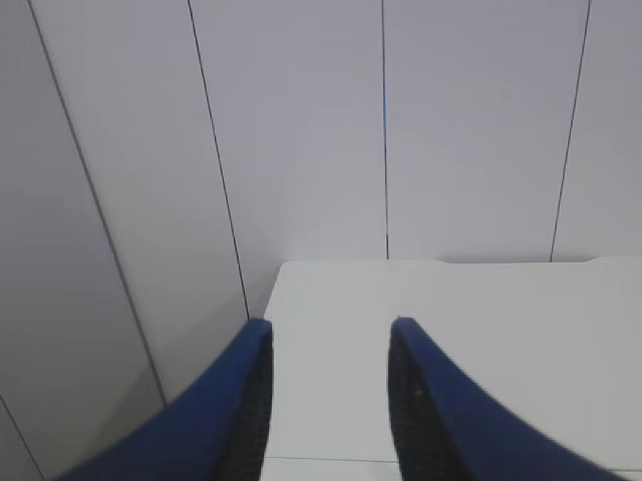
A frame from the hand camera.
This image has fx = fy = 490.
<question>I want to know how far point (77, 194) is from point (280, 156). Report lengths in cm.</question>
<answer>Around 51.2 cm.</answer>
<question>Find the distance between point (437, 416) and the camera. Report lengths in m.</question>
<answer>Depth: 0.078 m.</answer>
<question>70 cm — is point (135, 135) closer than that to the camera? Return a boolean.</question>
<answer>False</answer>
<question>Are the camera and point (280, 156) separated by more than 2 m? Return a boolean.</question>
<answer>False</answer>
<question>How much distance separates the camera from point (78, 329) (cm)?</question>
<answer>Point (78, 329) sits about 126.5 cm away.</answer>
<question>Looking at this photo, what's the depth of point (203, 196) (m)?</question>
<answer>1.271 m or so.</answer>
